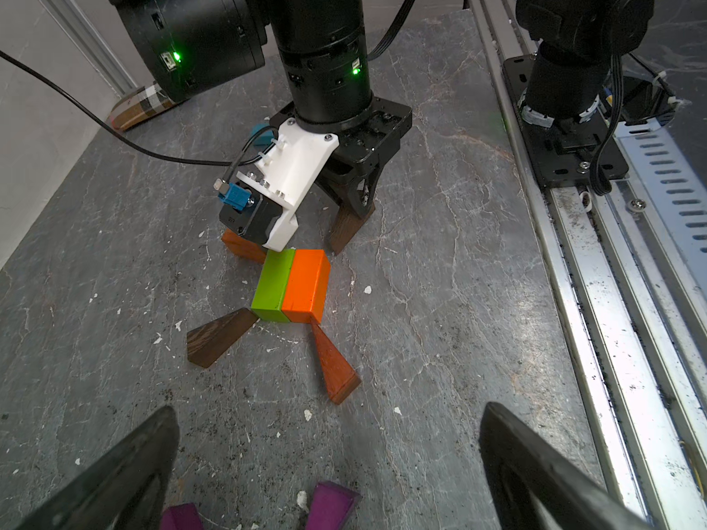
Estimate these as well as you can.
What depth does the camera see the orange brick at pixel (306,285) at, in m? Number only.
0.270

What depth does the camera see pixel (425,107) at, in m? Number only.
0.399

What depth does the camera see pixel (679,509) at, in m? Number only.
0.193

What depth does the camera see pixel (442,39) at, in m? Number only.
0.467

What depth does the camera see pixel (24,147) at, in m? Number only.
0.451

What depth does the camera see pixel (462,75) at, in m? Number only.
0.416

